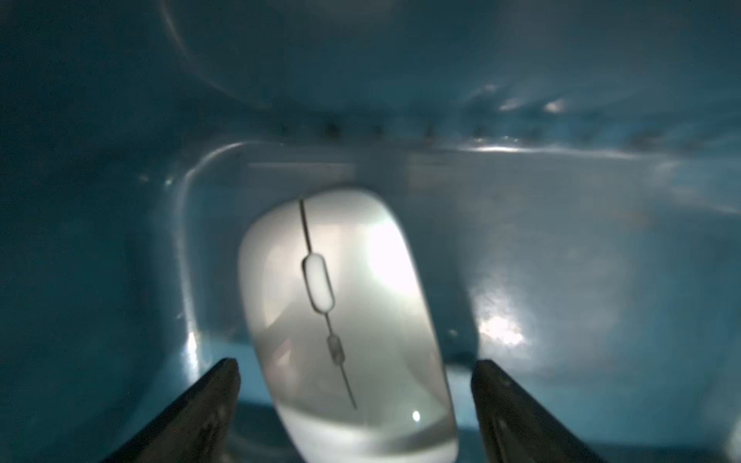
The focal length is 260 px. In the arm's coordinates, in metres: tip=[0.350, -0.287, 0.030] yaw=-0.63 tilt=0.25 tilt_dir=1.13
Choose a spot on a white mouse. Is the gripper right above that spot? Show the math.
White mouse: pixel (315, 272)
Going straight down, the gripper lands at: (360, 355)
Error right in the picture ≈ -0.014 m
Error up in the picture ≈ 0.037 m
Picture right, in the arm's axes = (cos(yaw), sin(yaw)) = (cos(-0.63), sin(-0.63)) = (0.808, -0.589)
Picture up, in the arm's axes = (-sin(yaw), cos(yaw)) = (0.589, 0.808)
Move = error right * picture right + error up * picture up = -0.014 * (0.808, -0.589) + 0.037 * (0.589, 0.808) = (0.010, 0.038) m
Goal = tip + move = (0.350, -0.287) + (0.010, 0.038) = (0.360, -0.249) m
Length of the move = sqrt(0.010^2 + 0.038^2) = 0.039 m
Lined up (within 0.02 m)? 0.039 >= 0.02, so no
